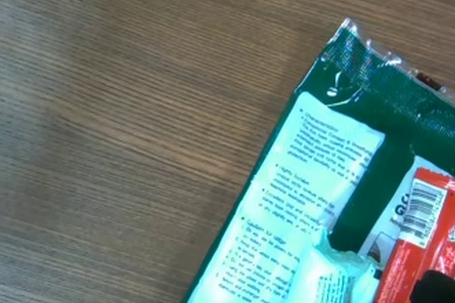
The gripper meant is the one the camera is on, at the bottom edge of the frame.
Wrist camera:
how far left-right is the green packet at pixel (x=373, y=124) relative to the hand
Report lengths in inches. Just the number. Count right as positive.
4.2

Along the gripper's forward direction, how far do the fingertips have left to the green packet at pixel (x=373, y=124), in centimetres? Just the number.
15.4

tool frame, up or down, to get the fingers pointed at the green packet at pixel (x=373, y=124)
down

